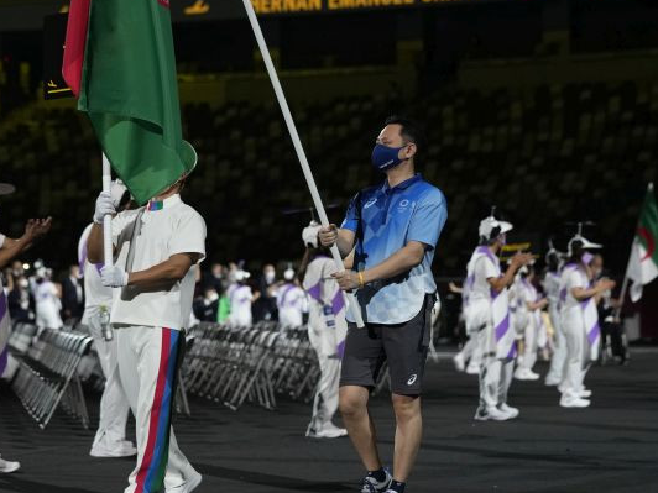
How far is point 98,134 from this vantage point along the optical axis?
7.53m

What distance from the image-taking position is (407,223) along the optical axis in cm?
773

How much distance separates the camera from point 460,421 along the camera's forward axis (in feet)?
46.1

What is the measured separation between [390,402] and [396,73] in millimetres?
28579

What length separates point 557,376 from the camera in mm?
20486

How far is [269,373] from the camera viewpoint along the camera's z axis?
16.9 metres

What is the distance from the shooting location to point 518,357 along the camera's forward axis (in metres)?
24.0

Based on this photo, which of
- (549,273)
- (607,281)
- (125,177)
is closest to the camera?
(125,177)

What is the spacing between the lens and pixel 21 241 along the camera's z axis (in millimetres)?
9211

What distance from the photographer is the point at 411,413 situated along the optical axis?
7.71 meters

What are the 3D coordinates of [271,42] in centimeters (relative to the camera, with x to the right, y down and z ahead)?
(-175, -621, 4727)

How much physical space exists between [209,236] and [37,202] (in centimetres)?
524

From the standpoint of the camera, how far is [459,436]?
1246 cm

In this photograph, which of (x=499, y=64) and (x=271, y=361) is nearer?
(x=271, y=361)

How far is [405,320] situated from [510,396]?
10.8 meters

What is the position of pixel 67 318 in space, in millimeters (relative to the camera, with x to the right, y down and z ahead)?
(-5028, 1379, 29729)

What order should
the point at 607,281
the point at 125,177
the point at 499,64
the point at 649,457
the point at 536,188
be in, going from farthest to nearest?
the point at 499,64
the point at 536,188
the point at 607,281
the point at 649,457
the point at 125,177

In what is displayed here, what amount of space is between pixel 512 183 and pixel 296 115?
865 cm

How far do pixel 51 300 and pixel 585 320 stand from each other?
620 inches

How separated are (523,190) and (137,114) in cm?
2897

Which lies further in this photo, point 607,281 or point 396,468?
point 607,281

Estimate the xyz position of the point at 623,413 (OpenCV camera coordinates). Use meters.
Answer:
(2.87, 1.62, 15.21)

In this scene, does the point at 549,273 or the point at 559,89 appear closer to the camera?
the point at 549,273
